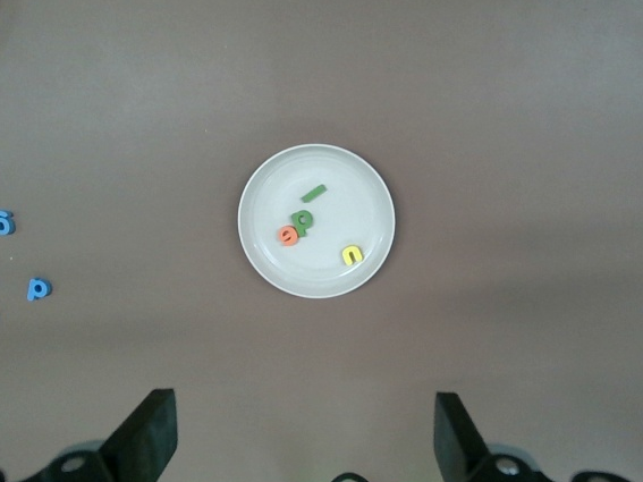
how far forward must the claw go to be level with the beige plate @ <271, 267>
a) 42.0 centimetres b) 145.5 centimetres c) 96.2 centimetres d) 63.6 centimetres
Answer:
a) 42.0 centimetres
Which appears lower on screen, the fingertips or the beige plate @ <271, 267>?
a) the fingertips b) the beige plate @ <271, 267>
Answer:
a) the fingertips
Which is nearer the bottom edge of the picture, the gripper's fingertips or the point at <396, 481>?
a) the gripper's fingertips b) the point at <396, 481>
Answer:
b) the point at <396, 481>
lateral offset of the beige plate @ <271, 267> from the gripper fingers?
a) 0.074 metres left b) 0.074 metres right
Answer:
a) 0.074 metres left
